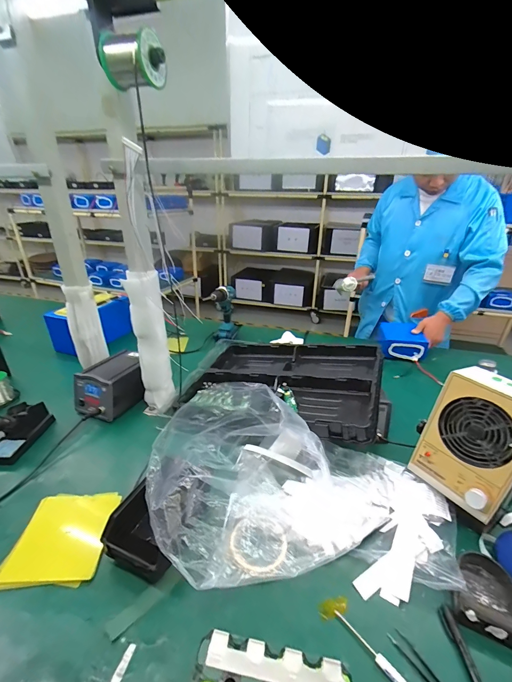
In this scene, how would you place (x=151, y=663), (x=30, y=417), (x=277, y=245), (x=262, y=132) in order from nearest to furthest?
1. (x=151, y=663)
2. (x=262, y=132)
3. (x=30, y=417)
4. (x=277, y=245)

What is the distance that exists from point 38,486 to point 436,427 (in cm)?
75.7

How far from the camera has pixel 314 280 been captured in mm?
2835

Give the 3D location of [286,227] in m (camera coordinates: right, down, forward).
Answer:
(0.258, -0.961, 2.648)

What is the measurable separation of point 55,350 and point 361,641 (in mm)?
1179

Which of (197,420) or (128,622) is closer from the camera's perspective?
(128,622)

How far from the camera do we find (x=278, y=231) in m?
2.742

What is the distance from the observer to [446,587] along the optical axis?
1.373ft

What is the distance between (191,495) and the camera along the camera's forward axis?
0.468m

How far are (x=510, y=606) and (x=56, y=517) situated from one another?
702 millimetres

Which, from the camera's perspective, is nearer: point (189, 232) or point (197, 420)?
point (197, 420)

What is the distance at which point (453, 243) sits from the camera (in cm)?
109.3

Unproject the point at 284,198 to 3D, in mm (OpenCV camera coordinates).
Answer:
(233, -1199, 2634)

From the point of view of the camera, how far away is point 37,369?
3.635ft

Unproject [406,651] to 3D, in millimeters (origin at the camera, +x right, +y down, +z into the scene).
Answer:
(188, 390, 372)

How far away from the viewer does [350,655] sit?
14.46 inches

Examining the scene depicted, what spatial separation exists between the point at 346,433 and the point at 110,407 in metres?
0.552

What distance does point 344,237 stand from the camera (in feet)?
8.990

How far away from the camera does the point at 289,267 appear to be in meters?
2.893

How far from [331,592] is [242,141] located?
2.329ft

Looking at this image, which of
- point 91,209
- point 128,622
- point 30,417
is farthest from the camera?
point 91,209

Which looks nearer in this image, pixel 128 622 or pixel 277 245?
pixel 128 622

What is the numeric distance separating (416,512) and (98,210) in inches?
84.32
